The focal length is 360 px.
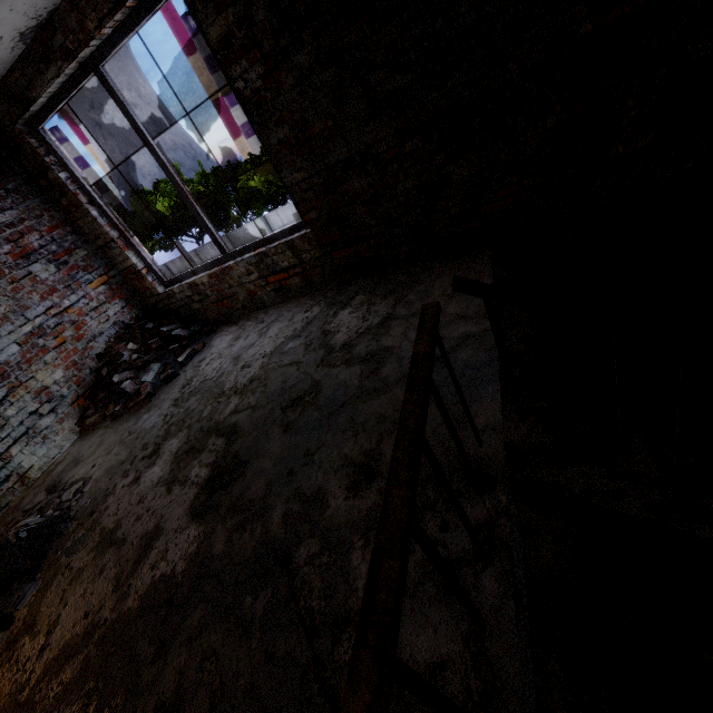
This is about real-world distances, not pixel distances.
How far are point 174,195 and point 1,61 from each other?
26854mm

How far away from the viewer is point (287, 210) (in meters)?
19.6

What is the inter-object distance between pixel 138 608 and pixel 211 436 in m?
1.22

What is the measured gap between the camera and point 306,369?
10.0 feet

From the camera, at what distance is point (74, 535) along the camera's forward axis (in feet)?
8.86

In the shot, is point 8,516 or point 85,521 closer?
point 85,521

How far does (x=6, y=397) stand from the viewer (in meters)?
3.71

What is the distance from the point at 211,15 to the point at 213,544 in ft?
12.7

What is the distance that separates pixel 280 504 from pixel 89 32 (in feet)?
14.1

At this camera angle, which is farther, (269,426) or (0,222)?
(0,222)

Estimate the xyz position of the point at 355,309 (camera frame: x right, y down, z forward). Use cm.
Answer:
(-1, -47, 352)

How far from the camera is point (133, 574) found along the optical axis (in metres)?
2.12

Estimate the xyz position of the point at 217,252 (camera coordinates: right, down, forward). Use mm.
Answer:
(-8699, -6533, 22359)

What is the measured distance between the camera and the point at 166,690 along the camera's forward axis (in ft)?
4.99

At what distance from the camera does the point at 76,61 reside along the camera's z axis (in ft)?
11.0

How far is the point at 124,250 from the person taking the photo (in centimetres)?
468

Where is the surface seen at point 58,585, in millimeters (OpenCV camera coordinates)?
(-1956, 1503, 2340)

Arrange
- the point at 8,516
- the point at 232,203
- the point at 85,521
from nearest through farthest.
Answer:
the point at 85,521
the point at 8,516
the point at 232,203

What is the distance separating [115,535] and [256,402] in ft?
4.28

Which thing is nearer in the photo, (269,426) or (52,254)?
(269,426)

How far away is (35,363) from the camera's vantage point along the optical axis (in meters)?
3.97

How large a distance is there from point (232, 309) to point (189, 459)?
102 inches

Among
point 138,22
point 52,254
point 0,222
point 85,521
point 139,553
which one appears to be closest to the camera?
point 139,553
